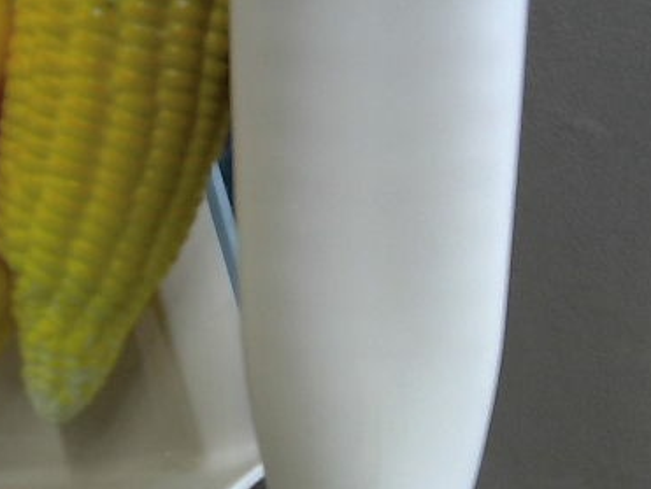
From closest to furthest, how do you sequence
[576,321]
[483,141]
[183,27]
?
[483,141]
[183,27]
[576,321]

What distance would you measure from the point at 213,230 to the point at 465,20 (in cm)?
11.1

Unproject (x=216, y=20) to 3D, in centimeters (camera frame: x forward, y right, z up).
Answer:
(12.7, -1.7, 3.5)

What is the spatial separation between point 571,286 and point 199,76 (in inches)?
3.91

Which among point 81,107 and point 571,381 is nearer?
point 81,107

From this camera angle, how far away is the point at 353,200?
9.2 centimetres

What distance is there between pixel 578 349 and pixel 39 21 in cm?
13.1

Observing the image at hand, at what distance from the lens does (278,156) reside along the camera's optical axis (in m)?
0.095

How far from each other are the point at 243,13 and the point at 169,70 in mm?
36

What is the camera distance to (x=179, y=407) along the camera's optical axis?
7.75 inches

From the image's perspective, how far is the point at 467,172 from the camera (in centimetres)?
9.3

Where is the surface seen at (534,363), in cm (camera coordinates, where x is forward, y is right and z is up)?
(18.7, 4.8, -2.7)

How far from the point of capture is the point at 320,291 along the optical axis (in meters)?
0.094

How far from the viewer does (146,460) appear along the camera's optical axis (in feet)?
0.653

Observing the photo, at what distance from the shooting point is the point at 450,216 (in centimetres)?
9.3

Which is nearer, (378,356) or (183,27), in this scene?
(378,356)

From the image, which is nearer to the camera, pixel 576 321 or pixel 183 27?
pixel 183 27

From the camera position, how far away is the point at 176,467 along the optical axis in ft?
0.650

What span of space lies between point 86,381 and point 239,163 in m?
0.081

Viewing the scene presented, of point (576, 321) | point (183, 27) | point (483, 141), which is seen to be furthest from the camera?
point (576, 321)

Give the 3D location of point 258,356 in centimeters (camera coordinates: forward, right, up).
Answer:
(10.1, -0.8, -1.4)

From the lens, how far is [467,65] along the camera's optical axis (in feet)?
0.301

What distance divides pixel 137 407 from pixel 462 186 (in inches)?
5.15
